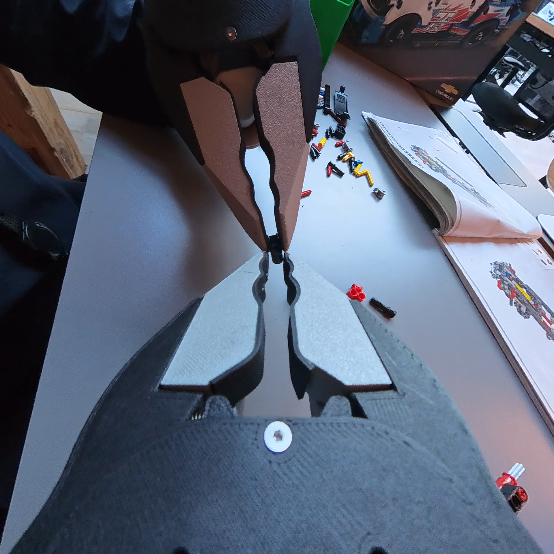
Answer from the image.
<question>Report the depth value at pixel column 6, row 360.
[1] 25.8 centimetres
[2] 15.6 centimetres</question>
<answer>[2]</answer>
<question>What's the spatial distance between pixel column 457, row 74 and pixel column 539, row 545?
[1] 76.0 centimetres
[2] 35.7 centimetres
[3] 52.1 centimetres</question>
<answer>[1]</answer>
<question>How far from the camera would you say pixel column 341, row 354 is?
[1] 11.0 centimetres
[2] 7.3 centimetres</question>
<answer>[2]</answer>
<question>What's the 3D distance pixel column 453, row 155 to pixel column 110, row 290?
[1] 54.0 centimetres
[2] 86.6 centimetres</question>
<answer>[1]</answer>
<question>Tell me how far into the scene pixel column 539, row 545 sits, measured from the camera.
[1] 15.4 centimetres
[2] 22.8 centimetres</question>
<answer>[1]</answer>
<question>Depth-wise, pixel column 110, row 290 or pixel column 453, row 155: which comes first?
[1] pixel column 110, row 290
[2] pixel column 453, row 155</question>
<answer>[1]</answer>
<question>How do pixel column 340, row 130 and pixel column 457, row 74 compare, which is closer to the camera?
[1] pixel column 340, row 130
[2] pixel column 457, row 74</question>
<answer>[1]</answer>
